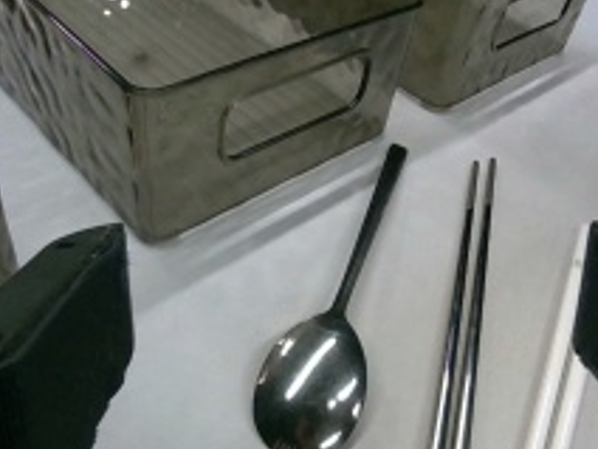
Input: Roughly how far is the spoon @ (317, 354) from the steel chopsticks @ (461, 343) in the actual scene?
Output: About 63 mm, straight-line.
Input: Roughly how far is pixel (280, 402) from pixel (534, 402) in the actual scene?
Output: About 95 mm, straight-line.
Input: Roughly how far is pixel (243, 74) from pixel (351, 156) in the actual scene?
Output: About 104 mm, straight-line.
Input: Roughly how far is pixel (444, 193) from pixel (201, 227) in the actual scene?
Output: About 121 mm, straight-line.
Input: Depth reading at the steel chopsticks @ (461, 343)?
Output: Depth: 240 mm.
